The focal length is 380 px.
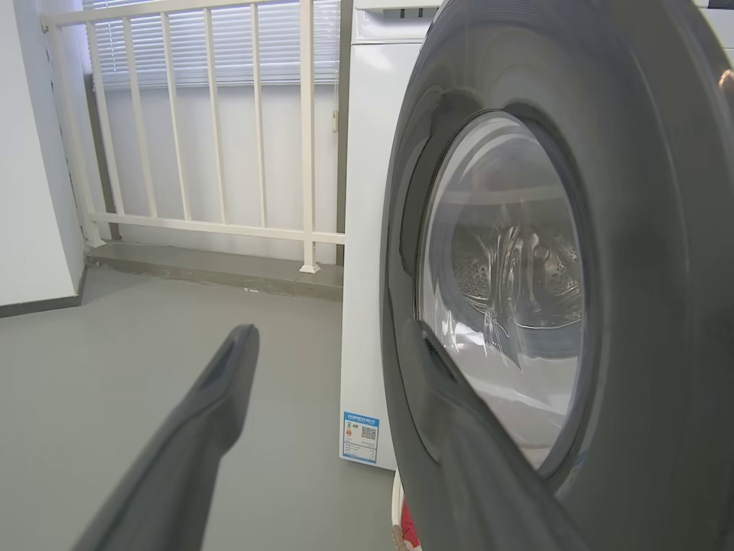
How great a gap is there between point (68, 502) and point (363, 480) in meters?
0.471

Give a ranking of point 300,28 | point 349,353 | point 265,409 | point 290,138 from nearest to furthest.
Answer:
point 349,353, point 265,409, point 300,28, point 290,138

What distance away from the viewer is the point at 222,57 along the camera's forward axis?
1.138 m

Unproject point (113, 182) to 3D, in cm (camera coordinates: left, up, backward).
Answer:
(97.4, 35.6, -137.1)

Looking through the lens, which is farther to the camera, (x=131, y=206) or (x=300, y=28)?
(x=131, y=206)

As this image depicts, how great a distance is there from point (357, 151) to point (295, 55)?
30.77 inches

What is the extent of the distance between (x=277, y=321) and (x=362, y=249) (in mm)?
658

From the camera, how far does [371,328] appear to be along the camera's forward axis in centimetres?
59.2

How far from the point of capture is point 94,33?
3.754 feet

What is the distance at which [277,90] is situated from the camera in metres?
1.211

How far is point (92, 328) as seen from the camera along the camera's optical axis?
3.269 ft

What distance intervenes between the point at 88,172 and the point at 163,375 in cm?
96.1

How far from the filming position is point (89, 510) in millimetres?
541

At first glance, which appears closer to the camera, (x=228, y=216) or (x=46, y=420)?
(x=46, y=420)

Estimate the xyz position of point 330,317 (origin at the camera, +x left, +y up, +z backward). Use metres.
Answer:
(0.115, -0.129, -1.173)

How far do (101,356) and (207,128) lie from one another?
83.3 cm

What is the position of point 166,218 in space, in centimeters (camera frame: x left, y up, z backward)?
(80.1, 22.6, -145.0)

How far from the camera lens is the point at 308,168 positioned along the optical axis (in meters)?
1.214

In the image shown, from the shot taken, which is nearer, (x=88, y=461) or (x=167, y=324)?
(x=88, y=461)

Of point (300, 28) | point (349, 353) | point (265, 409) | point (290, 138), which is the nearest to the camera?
point (349, 353)

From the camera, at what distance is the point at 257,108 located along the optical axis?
4.016 ft

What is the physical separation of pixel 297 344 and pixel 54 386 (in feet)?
1.817

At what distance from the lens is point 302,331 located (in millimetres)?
1084
